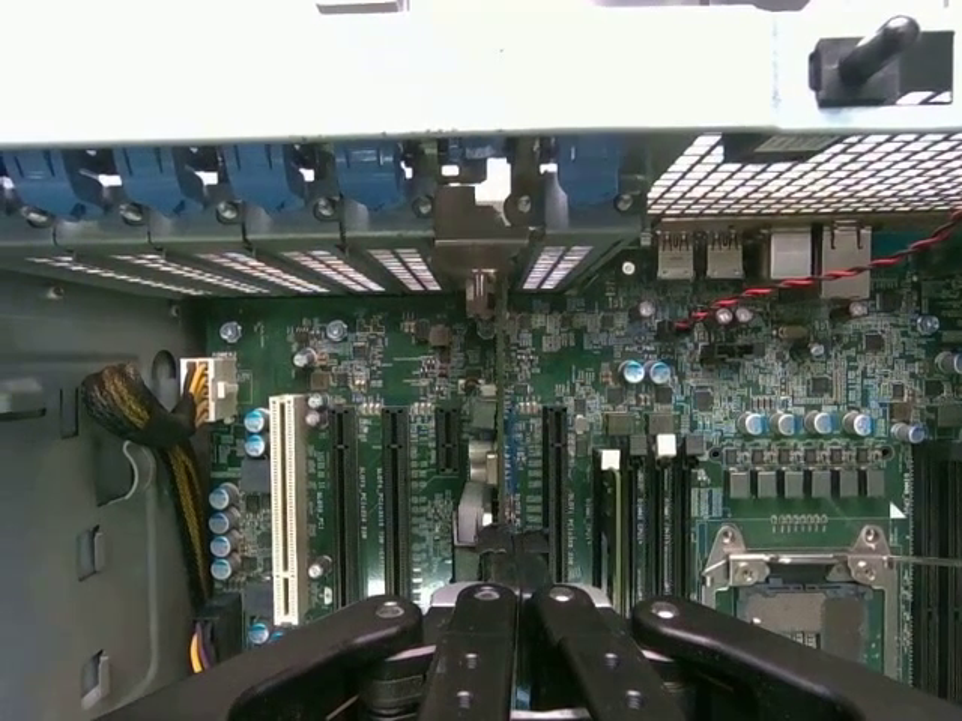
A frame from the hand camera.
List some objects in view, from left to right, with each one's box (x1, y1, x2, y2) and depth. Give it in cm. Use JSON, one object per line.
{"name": "blue plastic clip", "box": [3, 150, 105, 221], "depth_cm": 11.0}
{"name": "black cable bundle", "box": [81, 364, 212, 610], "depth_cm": 16.4}
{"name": "blue plastic clip", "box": [114, 147, 204, 218], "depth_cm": 11.0}
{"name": "green motherboard", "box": [204, 251, 962, 680], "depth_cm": 22.8}
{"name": "blue plastic clip", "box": [224, 144, 307, 213], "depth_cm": 10.9}
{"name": "blue plastic clip", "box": [335, 143, 406, 212], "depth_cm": 10.8}
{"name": "blue plastic clip", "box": [556, 137, 621, 207], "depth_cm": 10.7}
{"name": "red twisted wire", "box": [675, 210, 962, 329], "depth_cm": 21.0}

